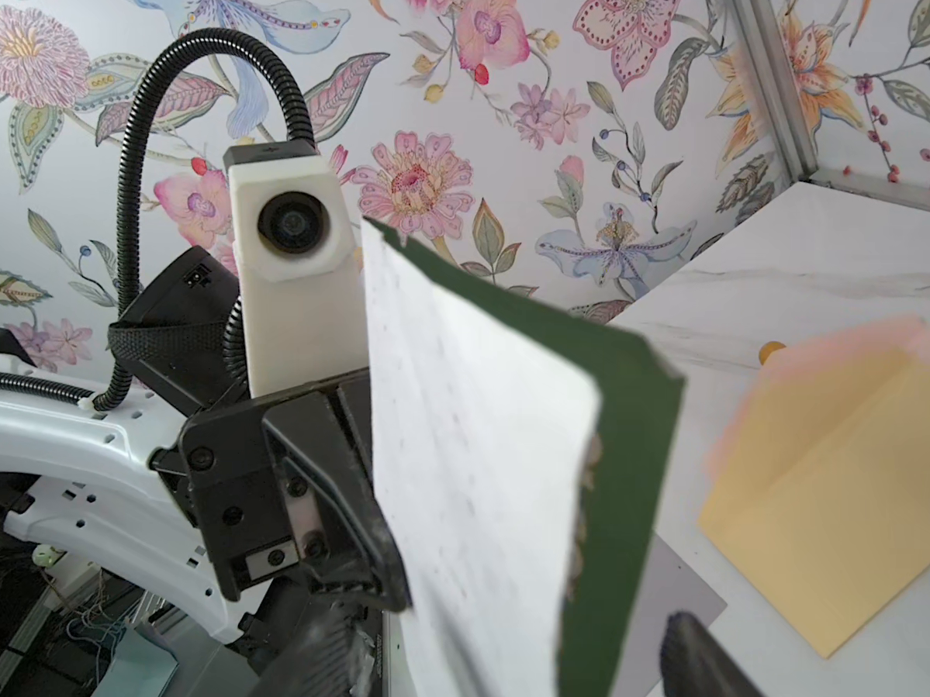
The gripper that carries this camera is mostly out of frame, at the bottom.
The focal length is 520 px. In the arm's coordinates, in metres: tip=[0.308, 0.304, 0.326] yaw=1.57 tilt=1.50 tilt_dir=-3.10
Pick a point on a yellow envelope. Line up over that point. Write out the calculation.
Yellow envelope: at (884, 484)
Spot straight below the gripper: below the image
Gap right in the image ≈ 0.143 m
Gap up in the image ≈ 0.226 m
Image right, in the arm's axes = (cos(yaw), sin(yaw)) = (cos(1.57), sin(1.57)) = (0.001, 1.000)
Image up, in the arm's axes = (-sin(yaw), cos(yaw)) = (-1.000, 0.001)
Move = gap right · image right + gap up · image up = 0.143 · (0.001, 1.000) + 0.226 · (-1.000, 0.001) = (-0.226, 0.143) m
Goal = tip + move = (0.308, 0.304) + (-0.226, 0.143) = (0.082, 0.447) m
Length of the move = √((-0.226)² + 0.143²) = 0.267 m
Lined up before moving (within 0.02 m)? 0.267 ≥ 0.02, so no
